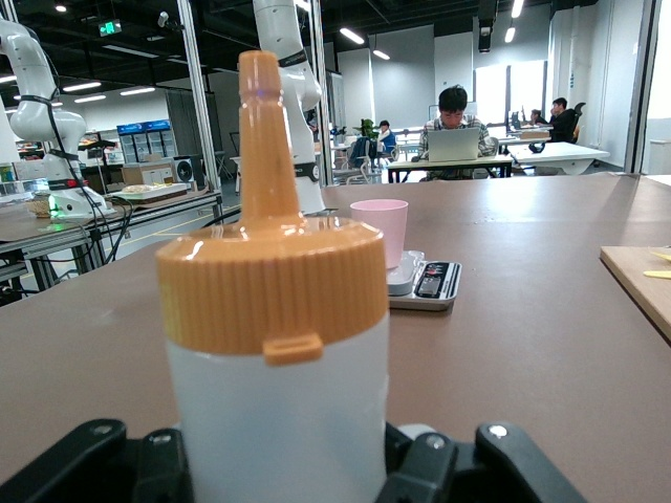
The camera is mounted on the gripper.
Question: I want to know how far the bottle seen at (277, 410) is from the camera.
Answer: 3.0 inches.

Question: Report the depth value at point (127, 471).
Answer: 3.9 inches.

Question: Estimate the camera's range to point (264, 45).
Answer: 41.3 inches.

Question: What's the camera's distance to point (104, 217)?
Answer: 58.7 inches.

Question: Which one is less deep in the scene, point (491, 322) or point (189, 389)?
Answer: Point (189, 389).

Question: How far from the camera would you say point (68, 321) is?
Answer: 21.8 inches.

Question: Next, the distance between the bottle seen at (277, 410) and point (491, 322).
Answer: 16.5 inches.

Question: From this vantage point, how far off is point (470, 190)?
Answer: 55.2 inches.

